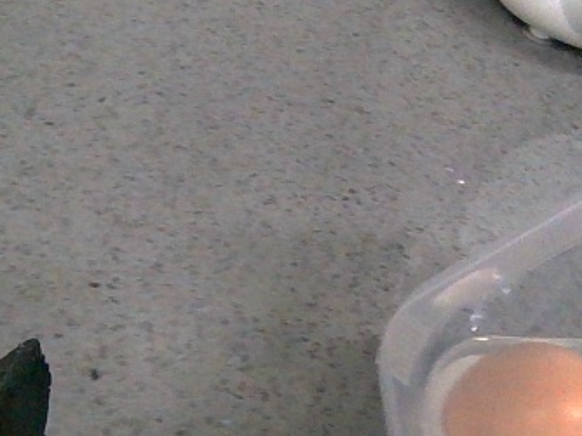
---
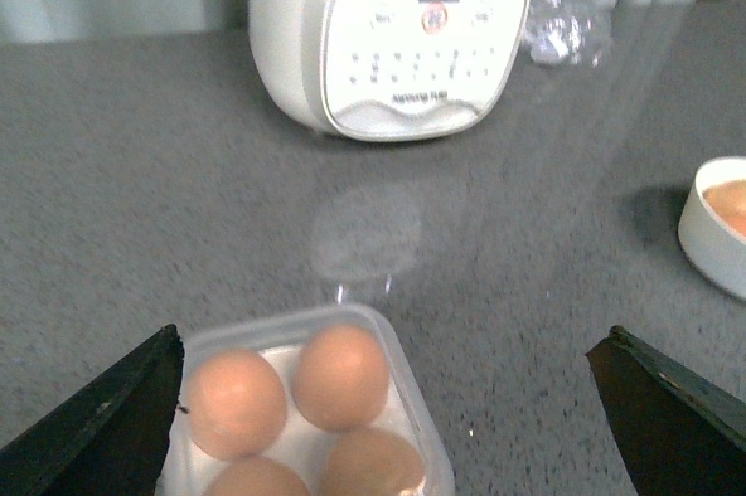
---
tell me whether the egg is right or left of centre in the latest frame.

left

